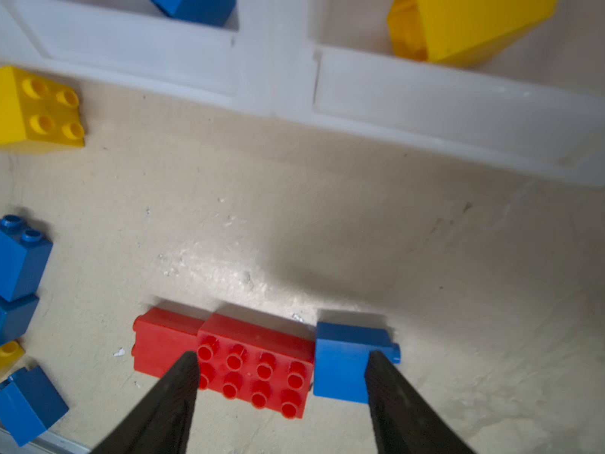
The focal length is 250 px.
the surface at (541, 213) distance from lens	13.0 cm
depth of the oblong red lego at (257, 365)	13.1 cm
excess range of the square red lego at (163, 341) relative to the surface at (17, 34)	4.8 cm
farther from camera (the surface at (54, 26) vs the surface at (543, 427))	the surface at (543, 427)
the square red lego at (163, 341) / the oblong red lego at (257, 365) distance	5.8 cm
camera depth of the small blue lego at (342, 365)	13.4 cm
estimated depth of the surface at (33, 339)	16.8 cm
